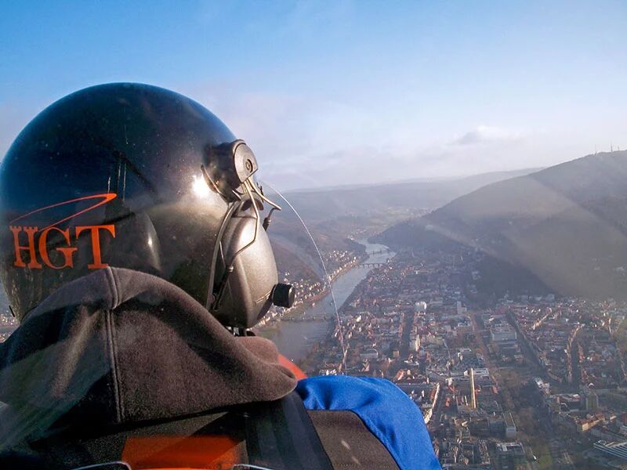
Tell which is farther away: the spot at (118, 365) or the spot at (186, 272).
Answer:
the spot at (186, 272)
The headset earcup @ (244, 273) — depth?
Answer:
696 mm
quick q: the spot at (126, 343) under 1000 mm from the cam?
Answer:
yes
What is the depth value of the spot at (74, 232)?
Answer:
613 mm
